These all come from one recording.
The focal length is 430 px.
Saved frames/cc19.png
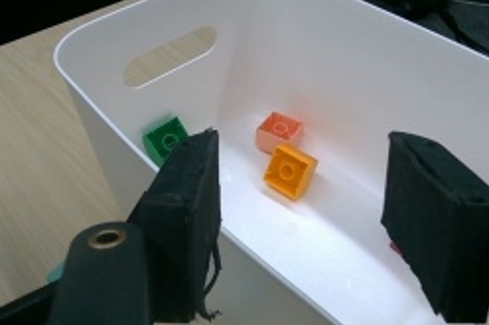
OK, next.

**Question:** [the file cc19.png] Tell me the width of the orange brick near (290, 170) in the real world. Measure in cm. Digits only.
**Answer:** 3.5

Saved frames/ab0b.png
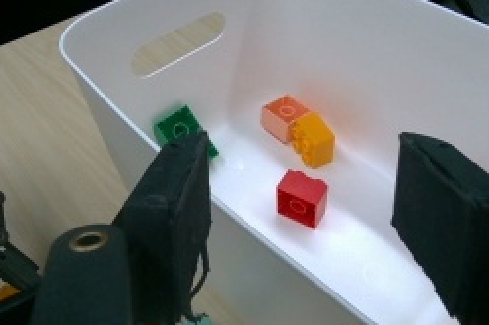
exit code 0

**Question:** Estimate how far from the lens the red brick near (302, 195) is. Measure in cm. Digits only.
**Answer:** 29.7

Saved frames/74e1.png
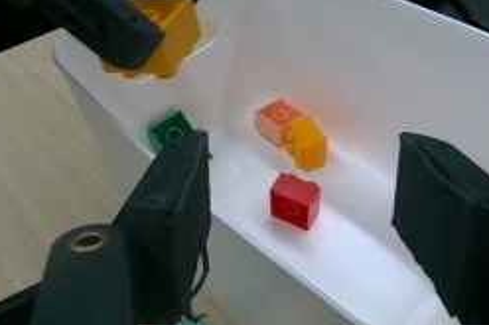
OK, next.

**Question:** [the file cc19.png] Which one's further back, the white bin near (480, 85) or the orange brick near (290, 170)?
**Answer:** orange brick

